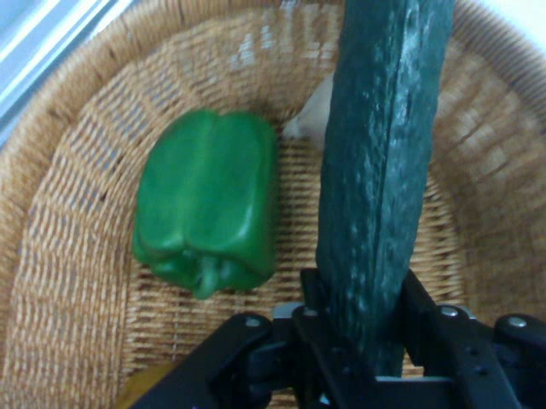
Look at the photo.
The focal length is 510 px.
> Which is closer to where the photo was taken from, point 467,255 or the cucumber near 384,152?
the cucumber near 384,152
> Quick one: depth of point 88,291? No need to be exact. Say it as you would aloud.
two hundred sixty-seven millimetres
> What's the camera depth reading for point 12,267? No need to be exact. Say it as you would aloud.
two hundred thirty-five millimetres
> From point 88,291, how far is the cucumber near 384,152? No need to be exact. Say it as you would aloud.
one hundred eighty-seven millimetres
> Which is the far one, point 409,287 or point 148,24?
point 148,24
